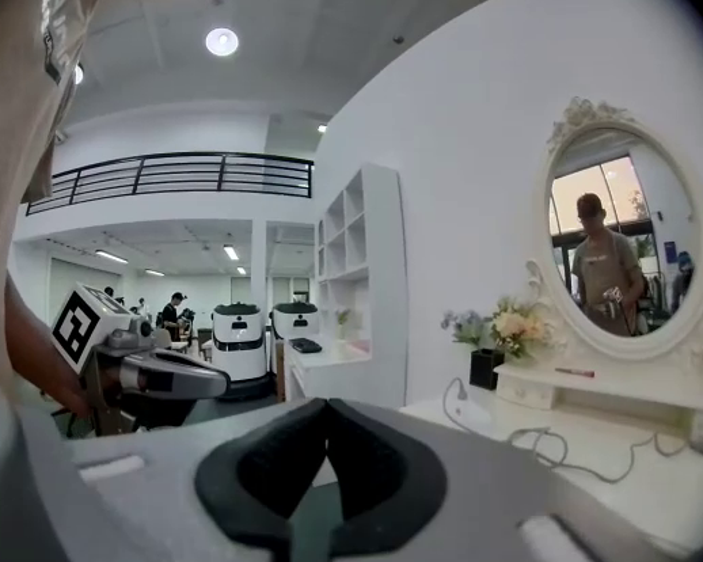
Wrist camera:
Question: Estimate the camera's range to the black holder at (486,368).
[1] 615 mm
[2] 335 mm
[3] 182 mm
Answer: 1

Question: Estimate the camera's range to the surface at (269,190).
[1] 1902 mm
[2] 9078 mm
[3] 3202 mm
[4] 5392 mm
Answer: 3

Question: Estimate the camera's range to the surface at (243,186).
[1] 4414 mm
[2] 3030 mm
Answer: 2

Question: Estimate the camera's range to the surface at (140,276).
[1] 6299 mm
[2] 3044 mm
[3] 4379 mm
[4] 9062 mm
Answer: 3

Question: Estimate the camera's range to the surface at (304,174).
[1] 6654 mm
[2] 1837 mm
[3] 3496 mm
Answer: 3

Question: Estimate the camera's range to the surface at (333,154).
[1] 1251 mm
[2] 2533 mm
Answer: 2

